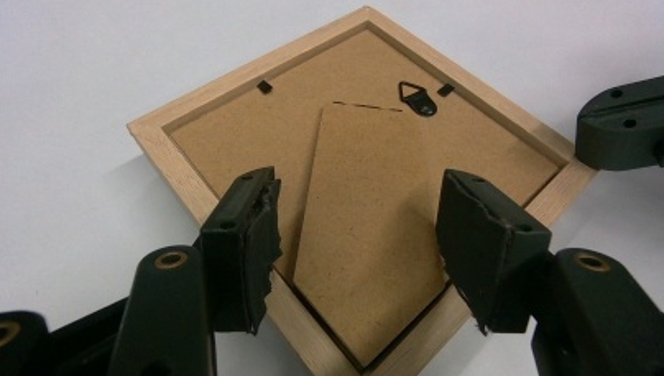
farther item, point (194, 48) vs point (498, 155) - point (194, 48)
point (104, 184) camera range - 0.145m
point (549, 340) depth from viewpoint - 0.062m
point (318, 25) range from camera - 0.207m
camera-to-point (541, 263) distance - 0.066m
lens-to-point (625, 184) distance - 0.161m
